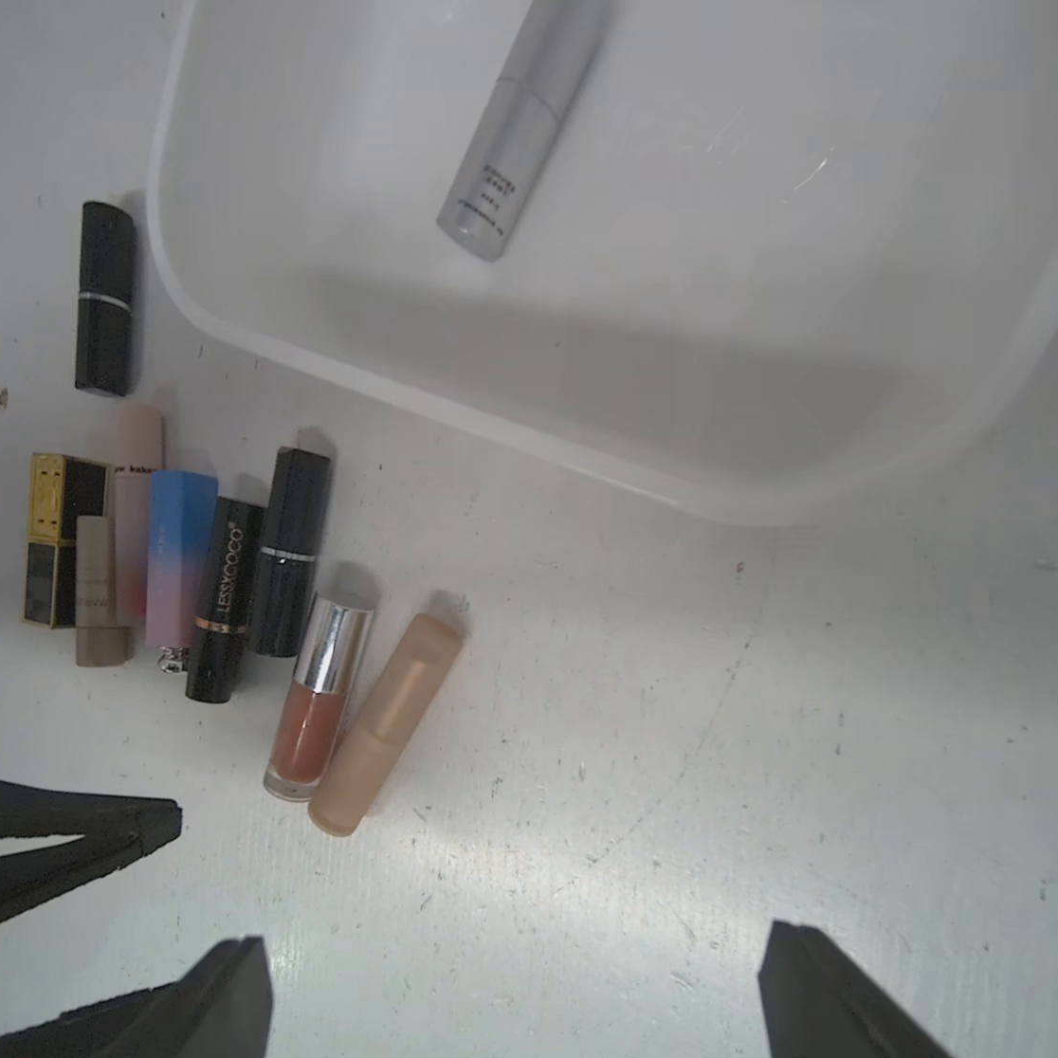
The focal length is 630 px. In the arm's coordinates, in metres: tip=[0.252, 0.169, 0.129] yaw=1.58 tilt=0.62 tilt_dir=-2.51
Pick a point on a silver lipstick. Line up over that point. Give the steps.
Silver lipstick: pixel (523, 129)
Going straight down, the gripper lands at: (635, 774)
Gap right in the picture ≈ -0.031 m
Gap up in the picture ≈ 0.194 m
Picture right, in the arm's axes = (cos(yaw), sin(yaw)) = (cos(1.58), sin(1.58)) = (-0.009, 1.000)
Picture up, in the arm's axes = (-sin(yaw), cos(yaw)) = (-1.000, -0.009)
Move = gap right × picture right + gap up × picture up = -0.031 × (-0.009, 1.000) + 0.194 × (-1.000, -0.009) = (-0.194, -0.033) m
Goal = tip + move = (0.252, 0.169) + (-0.194, -0.033) = (0.058, 0.136) m
Distance to move = √((-0.194)² + (-0.033)²) = 0.197 m
Already lined up (within 0.02 m)? 0.197 ≥ 0.02, so no
